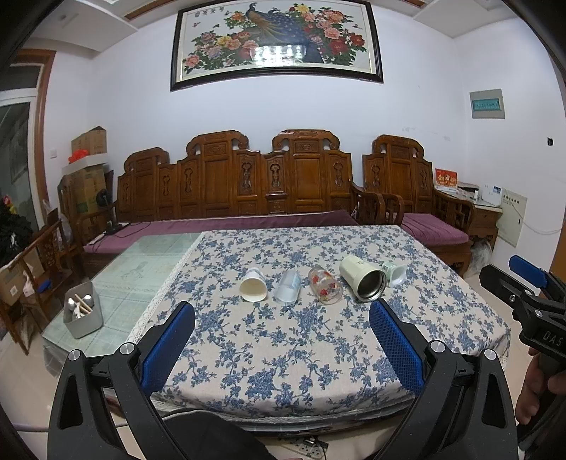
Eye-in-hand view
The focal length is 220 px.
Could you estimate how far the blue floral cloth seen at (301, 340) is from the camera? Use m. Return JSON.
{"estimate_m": 0.42}
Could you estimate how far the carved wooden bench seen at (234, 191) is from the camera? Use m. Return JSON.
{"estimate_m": 1.64}
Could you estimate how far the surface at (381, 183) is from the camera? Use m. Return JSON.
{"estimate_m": 1.62}
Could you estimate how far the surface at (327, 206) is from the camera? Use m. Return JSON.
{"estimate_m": 1.65}
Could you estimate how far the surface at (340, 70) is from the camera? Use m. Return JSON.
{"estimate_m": 1.34}
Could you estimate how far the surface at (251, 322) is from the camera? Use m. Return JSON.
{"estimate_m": 0.48}
